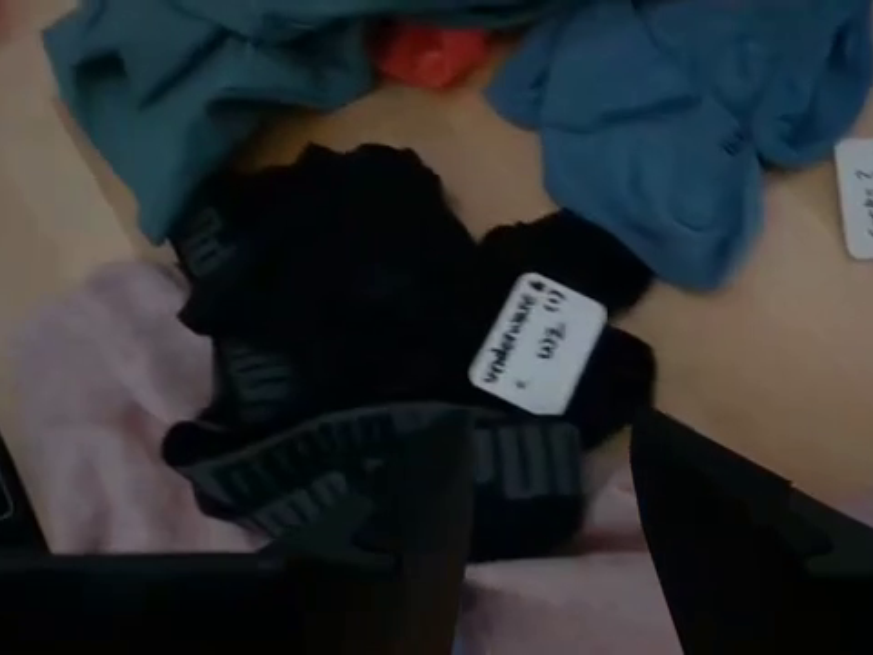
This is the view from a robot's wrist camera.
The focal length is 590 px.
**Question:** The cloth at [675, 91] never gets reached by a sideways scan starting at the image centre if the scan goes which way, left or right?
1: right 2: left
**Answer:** 2

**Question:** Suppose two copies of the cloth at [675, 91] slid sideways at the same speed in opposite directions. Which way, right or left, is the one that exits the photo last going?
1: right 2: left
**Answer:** 2

